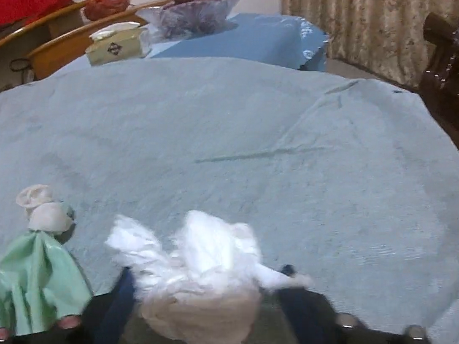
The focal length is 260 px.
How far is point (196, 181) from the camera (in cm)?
17.9
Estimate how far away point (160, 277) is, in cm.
9.9
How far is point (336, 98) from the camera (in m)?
0.227
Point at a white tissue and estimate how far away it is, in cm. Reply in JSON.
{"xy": [198, 294], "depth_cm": 9.1}
